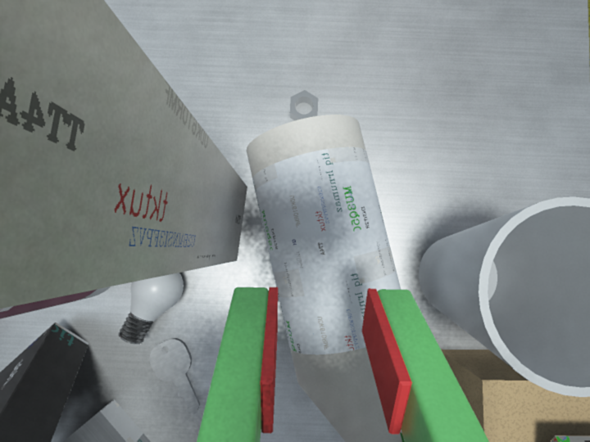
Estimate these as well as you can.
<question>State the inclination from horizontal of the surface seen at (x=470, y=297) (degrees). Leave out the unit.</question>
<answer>83</answer>
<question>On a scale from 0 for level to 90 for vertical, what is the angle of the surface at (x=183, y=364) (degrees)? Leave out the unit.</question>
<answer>0</answer>
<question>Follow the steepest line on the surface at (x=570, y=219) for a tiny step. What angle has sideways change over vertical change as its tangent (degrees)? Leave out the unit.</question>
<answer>7</answer>
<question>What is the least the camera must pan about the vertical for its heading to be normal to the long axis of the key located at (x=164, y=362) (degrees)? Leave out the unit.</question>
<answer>64</answer>
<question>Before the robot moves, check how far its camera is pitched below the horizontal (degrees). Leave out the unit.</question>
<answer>85</answer>
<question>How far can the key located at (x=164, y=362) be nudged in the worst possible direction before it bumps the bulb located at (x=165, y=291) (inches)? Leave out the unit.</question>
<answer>0.4</answer>
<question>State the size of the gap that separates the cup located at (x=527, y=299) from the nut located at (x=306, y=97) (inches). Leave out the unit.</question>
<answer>3.9</answer>
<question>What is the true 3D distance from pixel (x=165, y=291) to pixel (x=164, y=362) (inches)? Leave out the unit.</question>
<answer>1.8</answer>
